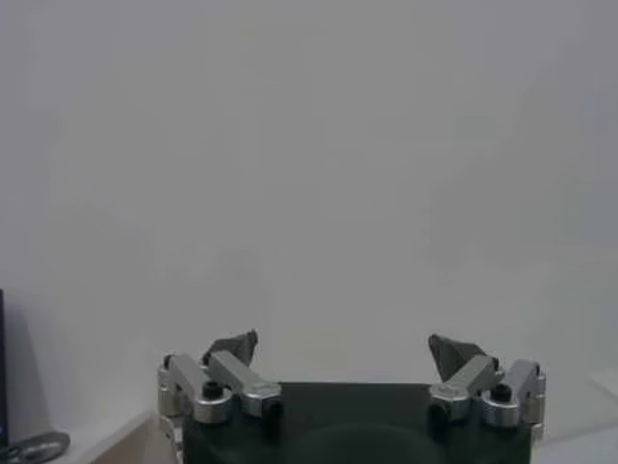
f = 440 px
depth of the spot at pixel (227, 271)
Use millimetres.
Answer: approximately 673 millimetres
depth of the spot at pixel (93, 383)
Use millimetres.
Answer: approximately 703 millimetres
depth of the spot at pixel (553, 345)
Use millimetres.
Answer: approximately 610 millimetres
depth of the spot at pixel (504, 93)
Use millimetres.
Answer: approximately 623 millimetres
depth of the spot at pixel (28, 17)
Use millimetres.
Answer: approximately 720 millimetres
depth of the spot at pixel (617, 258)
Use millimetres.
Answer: approximately 603 millimetres
